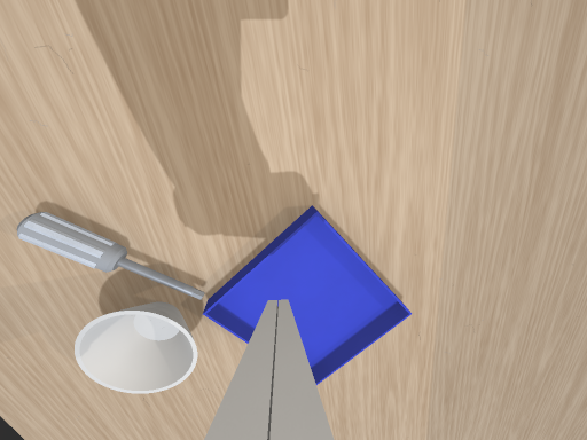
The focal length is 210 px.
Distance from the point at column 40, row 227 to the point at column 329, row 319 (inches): 10.2
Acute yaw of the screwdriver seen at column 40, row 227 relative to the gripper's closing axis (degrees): 35
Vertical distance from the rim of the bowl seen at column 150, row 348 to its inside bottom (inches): 1.3
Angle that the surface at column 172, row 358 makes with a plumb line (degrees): 33
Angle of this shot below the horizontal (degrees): 69
